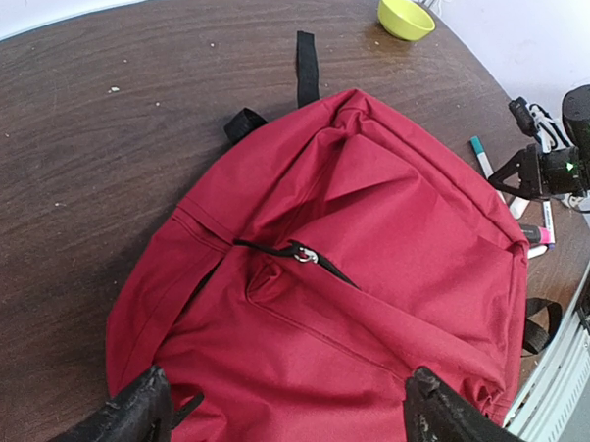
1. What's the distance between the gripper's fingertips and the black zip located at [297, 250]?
Straight-line range from the fingertips to the black zip located at [297, 250]: 12.1 cm.
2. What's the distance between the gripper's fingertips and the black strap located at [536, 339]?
Straight-line range from the fingertips to the black strap located at [536, 339]: 34.3 cm.
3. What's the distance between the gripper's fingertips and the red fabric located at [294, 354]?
Straight-line range from the fingertips to the red fabric located at [294, 354]: 12.1 cm.
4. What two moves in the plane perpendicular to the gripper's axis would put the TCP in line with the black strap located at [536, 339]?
To line the gripper up with the black strap located at [536, 339] in its own frame, it should move 27.7 cm to the right and 15.1 cm down.
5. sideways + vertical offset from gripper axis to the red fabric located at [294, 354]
The in-plane displacement from the gripper axis to the red fabric located at [294, 354] amounts to 0.4 cm to the right and 8.3 cm down.
